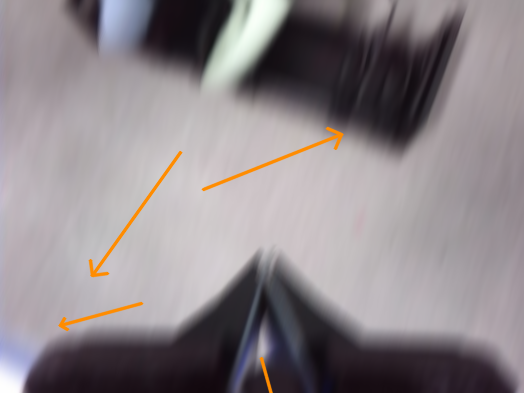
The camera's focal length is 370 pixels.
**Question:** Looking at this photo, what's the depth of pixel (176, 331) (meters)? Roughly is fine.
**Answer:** 0.38 meters

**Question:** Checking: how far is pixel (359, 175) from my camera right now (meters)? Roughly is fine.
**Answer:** 0.41 meters

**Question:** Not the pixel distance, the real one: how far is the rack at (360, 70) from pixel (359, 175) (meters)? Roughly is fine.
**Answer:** 0.11 meters

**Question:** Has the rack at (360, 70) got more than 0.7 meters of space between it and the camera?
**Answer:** no

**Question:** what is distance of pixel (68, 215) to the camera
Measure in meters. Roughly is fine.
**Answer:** 0.42 meters

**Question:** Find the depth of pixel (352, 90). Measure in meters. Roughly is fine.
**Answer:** 0.40 meters

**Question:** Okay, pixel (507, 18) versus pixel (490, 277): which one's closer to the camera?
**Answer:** pixel (490, 277)

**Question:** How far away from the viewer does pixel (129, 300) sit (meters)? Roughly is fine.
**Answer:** 0.39 meters

